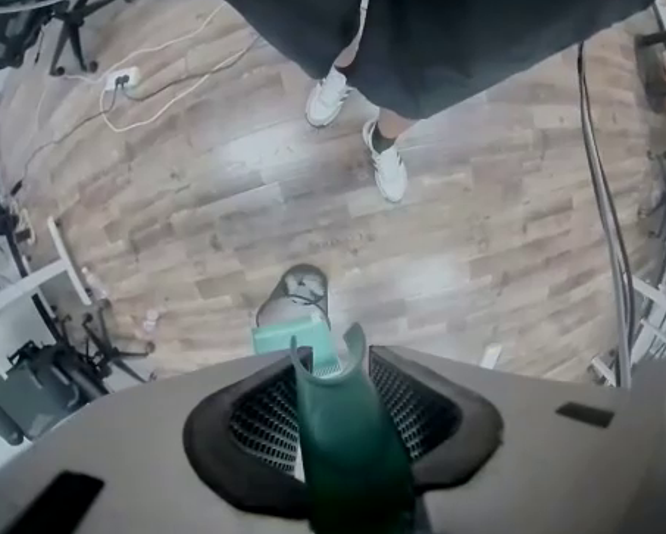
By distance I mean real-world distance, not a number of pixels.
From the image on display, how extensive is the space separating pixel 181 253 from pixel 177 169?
356mm

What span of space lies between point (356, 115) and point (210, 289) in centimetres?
92.4

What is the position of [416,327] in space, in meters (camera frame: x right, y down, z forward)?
(0.390, 0.289, 0.997)

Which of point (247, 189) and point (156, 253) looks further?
point (156, 253)

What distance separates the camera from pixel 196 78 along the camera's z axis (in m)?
0.57

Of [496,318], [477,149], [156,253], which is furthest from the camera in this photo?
[496,318]

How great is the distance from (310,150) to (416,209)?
438 mm

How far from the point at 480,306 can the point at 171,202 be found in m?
1.45

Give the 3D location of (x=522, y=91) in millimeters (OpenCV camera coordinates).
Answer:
(759, -670, 539)

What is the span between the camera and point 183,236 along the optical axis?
2.714ft

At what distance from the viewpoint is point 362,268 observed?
87.1cm

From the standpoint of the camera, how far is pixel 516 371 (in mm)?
1175

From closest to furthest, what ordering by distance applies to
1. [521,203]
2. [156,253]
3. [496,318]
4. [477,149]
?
[477,149]
[521,203]
[156,253]
[496,318]

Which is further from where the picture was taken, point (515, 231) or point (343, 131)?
point (515, 231)

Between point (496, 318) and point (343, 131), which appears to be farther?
point (496, 318)

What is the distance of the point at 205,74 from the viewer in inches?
22.17

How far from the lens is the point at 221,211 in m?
0.78

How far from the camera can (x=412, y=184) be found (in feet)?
2.38

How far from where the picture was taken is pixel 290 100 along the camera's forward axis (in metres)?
0.62

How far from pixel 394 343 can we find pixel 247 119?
1.14 metres

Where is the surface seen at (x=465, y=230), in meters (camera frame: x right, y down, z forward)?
(0.528, -0.137, 0.791)

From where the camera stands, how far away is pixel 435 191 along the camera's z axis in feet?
2.41

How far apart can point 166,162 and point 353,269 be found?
2.850 ft
